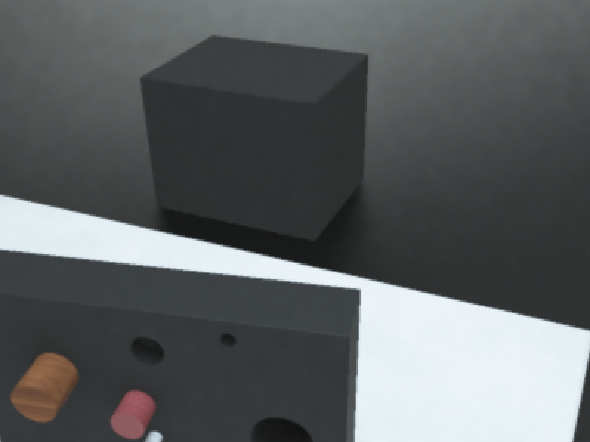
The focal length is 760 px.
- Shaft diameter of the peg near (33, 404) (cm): 2 centimetres
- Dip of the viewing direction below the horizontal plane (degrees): 30 degrees
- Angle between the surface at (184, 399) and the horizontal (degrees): 90 degrees
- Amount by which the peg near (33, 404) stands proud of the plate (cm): 2 centimetres
